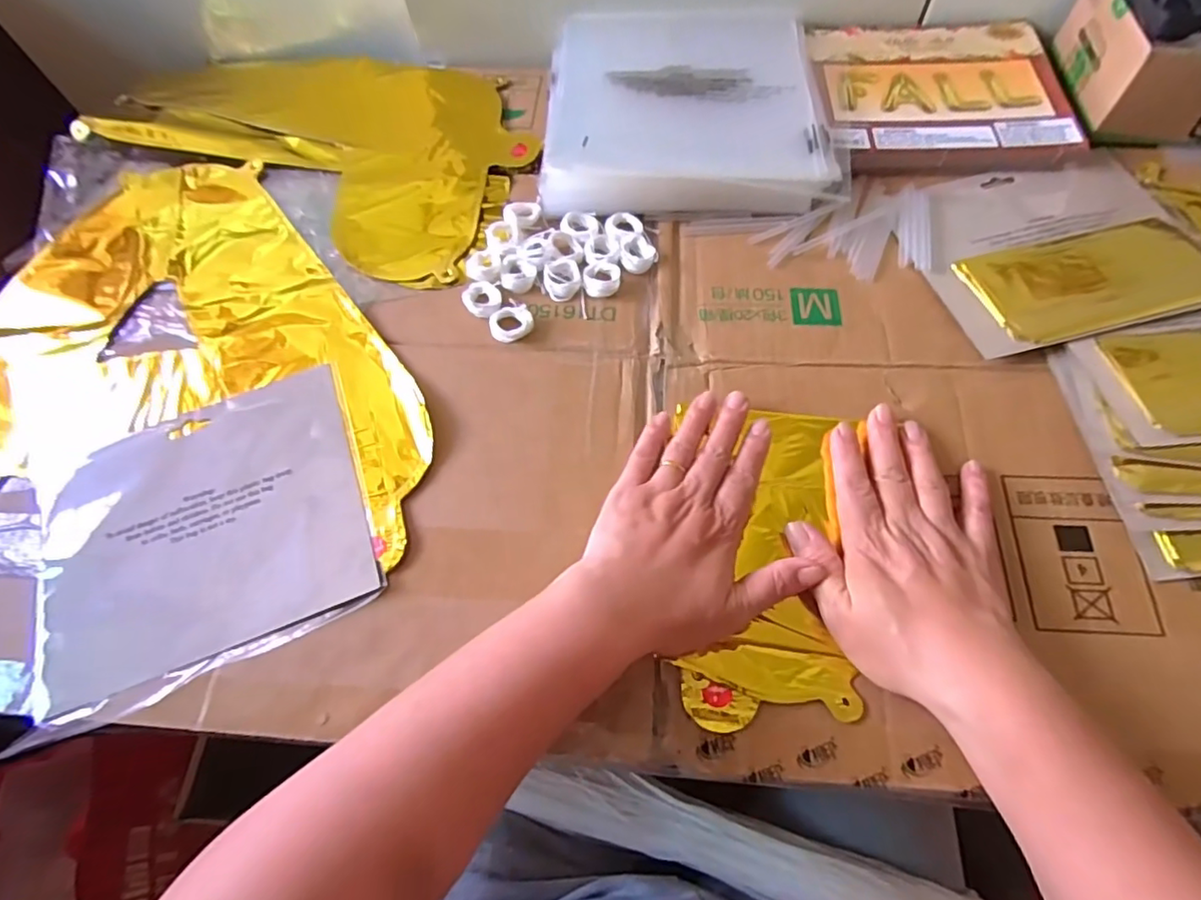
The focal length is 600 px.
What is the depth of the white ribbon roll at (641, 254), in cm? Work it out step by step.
Opposite edges: (638, 235), (638, 274)
True span ~ 2.9 cm
Apparent span = 274 - 235 = 39 px
Depth = focal length * true span / apparent span = 600 * 2.9 / 39 = 44.6 cm
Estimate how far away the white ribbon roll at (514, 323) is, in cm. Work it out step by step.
Opposite edges: (488, 323), (534, 323)
True span ~ 3.2 cm
Apparent span = 534 - 488 = 46 px
Depth = focal length * true span / apparent span = 600 * 3.2 / 46 = 41.7 cm
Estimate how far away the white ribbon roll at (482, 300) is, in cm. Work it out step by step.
Opposite edges: (461, 300), (503, 300)
True span ~ 2.9 cm
Apparent span = 503 - 461 = 42 px
Depth = focal length * true span / apparent span = 600 * 2.9 / 42 = 41.4 cm
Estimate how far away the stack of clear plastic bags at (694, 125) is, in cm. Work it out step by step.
Opposite edges: (543, 154), (847, 153)
True span ~ 25.1 cm
Apparent span = sqrt((847 - 543)**2 + (154 - 153)**2) = 304 px
Depth = focal length * true span / apparent span = 600 * 25.1 / 304 = 49.5 cm
